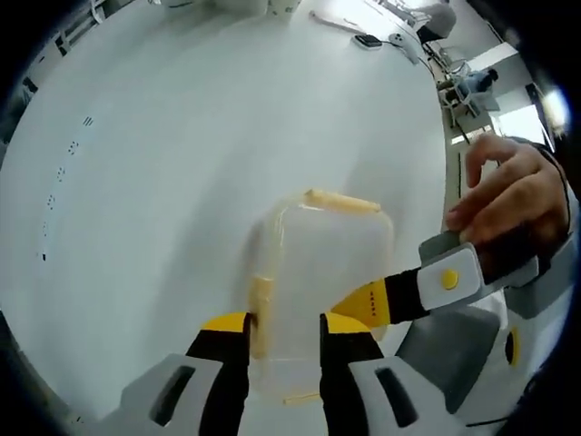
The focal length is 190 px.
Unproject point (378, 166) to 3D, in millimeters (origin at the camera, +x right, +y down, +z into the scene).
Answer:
(122, -79, 235)

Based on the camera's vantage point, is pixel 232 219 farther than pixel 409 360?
No

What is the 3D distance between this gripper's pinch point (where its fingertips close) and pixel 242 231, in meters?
0.08

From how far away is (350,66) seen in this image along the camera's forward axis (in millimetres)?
245

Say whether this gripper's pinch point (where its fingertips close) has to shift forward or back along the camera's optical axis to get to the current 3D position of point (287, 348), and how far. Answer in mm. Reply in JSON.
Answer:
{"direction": "forward", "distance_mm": 50}

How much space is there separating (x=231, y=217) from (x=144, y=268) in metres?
0.11

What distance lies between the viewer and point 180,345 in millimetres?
154

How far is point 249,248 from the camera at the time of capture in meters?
0.18

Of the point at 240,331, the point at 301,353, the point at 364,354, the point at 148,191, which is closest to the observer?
the point at 364,354

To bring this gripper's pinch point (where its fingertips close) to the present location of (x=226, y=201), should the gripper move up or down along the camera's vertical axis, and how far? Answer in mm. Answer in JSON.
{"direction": "up", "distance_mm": 73}

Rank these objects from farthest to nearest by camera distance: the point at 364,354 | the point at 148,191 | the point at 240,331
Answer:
the point at 148,191 > the point at 240,331 > the point at 364,354

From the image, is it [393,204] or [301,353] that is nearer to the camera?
[301,353]

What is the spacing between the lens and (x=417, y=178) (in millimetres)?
260

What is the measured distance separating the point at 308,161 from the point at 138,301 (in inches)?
9.62

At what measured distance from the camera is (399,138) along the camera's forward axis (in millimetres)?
256

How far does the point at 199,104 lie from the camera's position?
0.576ft

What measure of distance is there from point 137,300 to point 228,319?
14.2 cm

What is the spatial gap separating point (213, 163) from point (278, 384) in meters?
0.26

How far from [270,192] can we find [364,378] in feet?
0.57

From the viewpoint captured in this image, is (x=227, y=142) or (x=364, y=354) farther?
(x=227, y=142)

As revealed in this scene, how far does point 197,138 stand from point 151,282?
0.16 meters

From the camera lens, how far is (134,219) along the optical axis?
15.1cm

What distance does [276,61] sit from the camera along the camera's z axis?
206mm

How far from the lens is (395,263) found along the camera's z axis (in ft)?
0.77

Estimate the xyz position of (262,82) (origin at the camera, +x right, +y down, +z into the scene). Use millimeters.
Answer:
(-34, -184, 198)

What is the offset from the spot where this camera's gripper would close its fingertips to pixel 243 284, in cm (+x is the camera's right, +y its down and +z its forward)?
(-4.2, 0.9, 5.5)

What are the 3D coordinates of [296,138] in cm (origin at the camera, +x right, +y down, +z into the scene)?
(0.8, -9.8, 20.5)
